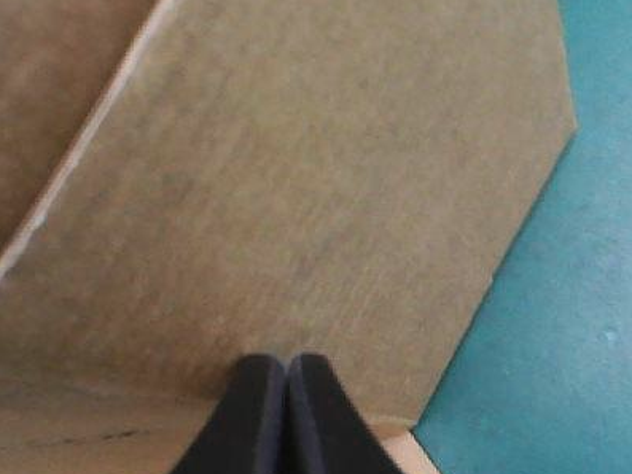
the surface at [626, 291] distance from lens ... 22.6 cm
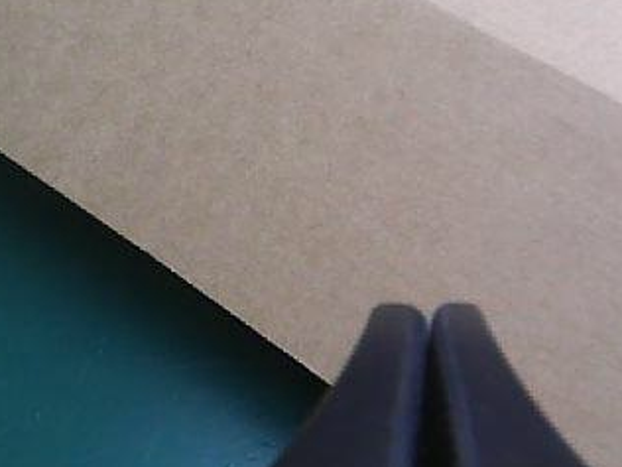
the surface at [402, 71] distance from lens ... 26.2 cm
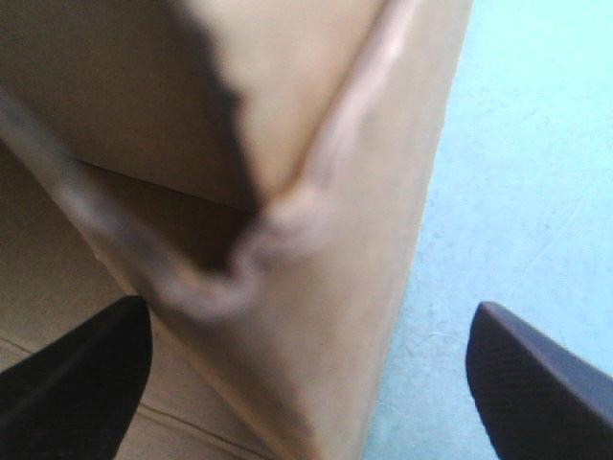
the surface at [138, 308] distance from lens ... 11.2 cm
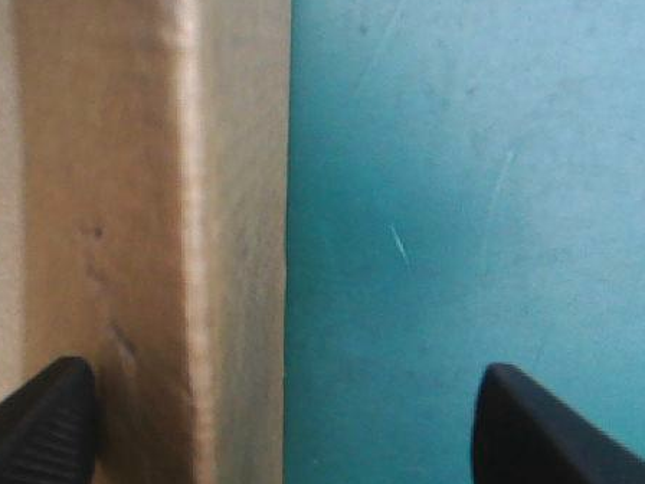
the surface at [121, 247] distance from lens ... 10.9 cm
